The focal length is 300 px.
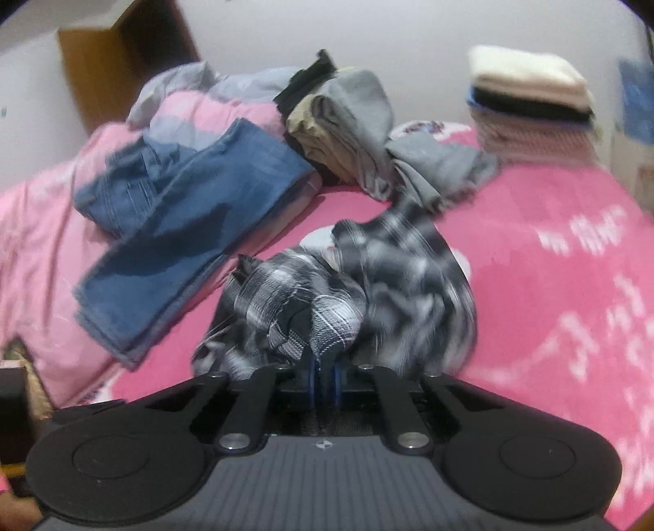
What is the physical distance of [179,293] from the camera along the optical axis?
390 mm

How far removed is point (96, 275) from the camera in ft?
1.124

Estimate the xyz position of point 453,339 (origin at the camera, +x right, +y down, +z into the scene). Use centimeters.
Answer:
(9.9, 4.6, 21.9)

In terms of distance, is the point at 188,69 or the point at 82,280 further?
the point at 188,69

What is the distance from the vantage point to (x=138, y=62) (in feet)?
5.453

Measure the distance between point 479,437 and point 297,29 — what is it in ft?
6.009

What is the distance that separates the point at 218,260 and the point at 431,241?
29.4 centimetres

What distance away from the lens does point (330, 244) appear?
0.424 m

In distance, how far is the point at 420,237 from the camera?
33.6cm

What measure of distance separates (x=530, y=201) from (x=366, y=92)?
36.2 centimetres

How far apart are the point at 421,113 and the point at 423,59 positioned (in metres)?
0.299

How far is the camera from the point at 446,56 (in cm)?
106.9

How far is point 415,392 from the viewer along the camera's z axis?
8.1 centimetres

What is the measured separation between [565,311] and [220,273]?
43.5 centimetres

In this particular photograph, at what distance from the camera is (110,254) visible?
0.344 meters

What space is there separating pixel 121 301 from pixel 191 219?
155 millimetres

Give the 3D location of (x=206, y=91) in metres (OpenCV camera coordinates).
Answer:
(-0.317, -0.499, 0.646)

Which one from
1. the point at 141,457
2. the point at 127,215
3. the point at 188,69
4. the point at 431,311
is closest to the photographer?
the point at 141,457

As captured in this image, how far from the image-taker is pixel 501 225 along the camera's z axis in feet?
1.099

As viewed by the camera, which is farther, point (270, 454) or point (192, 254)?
point (192, 254)

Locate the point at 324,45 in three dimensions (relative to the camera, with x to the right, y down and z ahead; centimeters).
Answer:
(-1.1, -124.1, 125.4)

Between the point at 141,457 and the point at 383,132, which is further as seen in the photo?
the point at 383,132

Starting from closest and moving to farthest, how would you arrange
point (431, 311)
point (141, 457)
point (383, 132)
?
point (141, 457)
point (431, 311)
point (383, 132)
